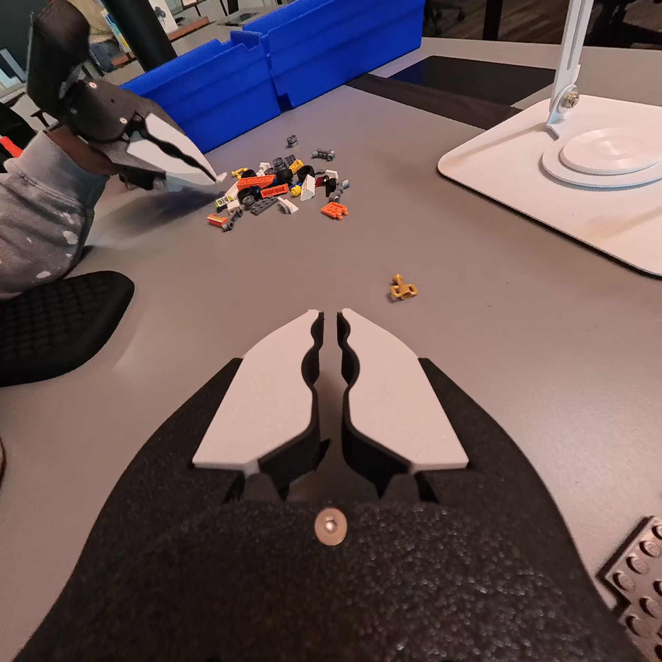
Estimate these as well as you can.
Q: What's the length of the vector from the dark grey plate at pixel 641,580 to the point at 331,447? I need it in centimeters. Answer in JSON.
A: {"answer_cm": 12.7}
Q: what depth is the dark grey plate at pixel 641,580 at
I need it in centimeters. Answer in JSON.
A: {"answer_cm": 9.9}
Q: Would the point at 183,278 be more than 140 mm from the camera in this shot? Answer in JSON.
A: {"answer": true}
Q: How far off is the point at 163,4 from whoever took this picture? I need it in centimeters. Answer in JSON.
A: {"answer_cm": 197.9}
